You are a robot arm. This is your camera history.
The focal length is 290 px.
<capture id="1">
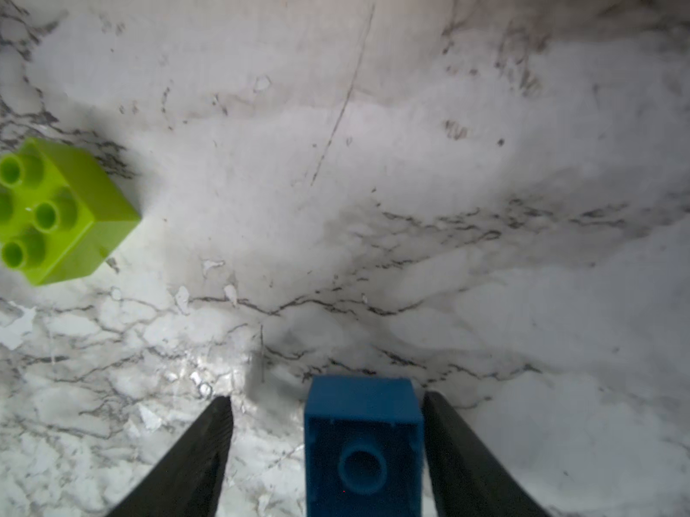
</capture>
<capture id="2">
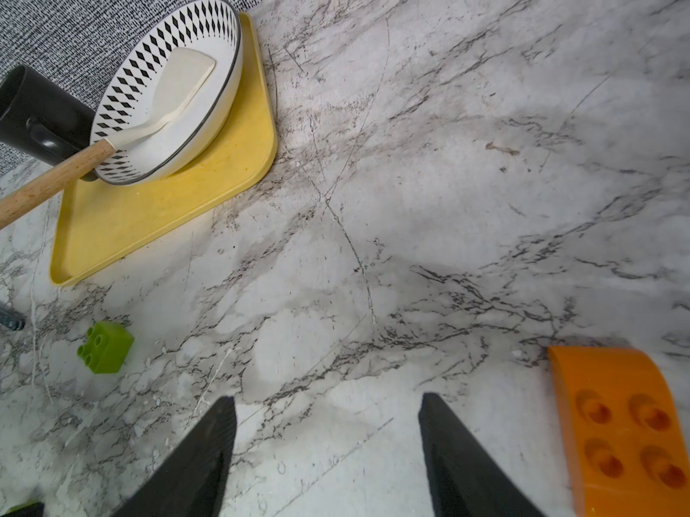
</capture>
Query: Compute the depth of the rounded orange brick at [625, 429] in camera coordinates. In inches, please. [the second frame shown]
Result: about 4.7 inches
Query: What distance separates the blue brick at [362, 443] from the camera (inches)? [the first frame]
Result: about 3.3 inches
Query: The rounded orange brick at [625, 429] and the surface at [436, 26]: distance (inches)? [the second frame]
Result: about 10.1 inches
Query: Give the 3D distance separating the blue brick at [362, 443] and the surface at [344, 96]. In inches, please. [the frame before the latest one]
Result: about 3.9 inches
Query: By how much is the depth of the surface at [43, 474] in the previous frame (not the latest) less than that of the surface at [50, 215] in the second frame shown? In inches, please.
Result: 10.5 inches
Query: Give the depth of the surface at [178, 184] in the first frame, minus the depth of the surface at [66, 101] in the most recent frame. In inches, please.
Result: -8.0 inches
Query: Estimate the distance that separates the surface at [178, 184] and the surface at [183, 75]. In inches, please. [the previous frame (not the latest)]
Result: about 1.4 inches
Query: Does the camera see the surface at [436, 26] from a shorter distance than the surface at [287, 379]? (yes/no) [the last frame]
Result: no
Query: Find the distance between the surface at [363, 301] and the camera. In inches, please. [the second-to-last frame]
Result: about 3.9 inches
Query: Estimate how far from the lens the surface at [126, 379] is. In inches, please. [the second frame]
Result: about 9.6 inches
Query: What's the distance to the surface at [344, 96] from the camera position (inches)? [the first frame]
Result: about 3.7 inches
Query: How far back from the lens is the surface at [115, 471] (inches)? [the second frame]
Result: about 8.7 inches
